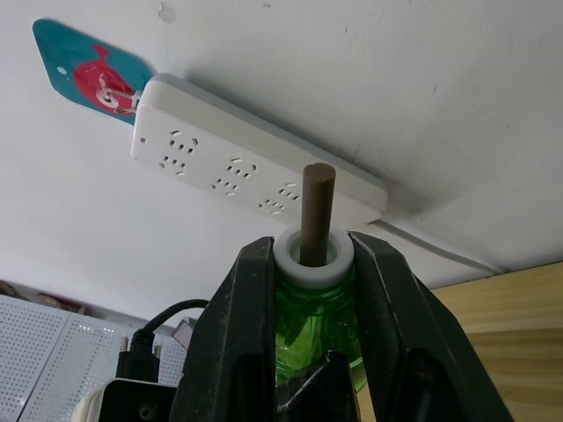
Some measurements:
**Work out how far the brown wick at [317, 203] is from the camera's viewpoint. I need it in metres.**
About 0.079 metres

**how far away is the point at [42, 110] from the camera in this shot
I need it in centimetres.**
About 26.5 centimetres

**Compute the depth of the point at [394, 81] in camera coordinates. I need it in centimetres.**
About 18.5 centimetres

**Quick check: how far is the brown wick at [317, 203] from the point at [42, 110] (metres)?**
About 0.281 metres

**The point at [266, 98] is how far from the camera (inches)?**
About 8.5 inches

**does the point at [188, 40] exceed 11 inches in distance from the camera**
No

